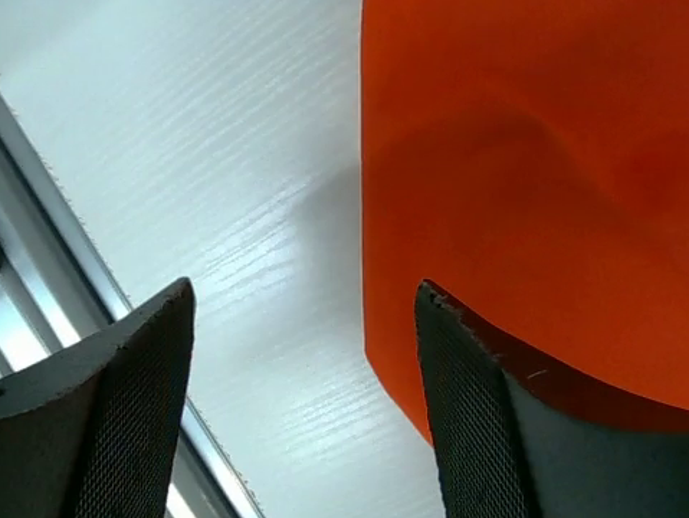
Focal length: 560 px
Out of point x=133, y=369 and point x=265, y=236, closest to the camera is point x=133, y=369.
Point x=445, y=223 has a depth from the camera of 21.1 centimetres.
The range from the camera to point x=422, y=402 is 22.2 centimetres.
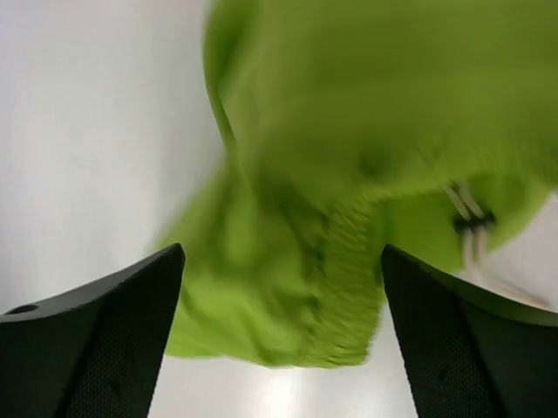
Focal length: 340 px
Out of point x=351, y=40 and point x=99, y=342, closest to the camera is point x=99, y=342.
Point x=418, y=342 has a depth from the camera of 10.5 centimetres.
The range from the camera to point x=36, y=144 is 35.4 centimetres.
